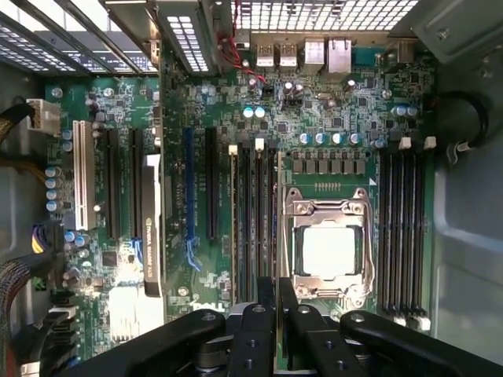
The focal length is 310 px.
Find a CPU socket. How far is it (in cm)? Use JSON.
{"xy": [328, 243], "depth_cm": 25.4}
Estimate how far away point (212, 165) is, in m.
0.25
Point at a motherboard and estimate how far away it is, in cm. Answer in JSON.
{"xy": [194, 188], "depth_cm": 25.7}
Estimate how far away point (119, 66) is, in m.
0.23
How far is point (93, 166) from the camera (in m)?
0.25
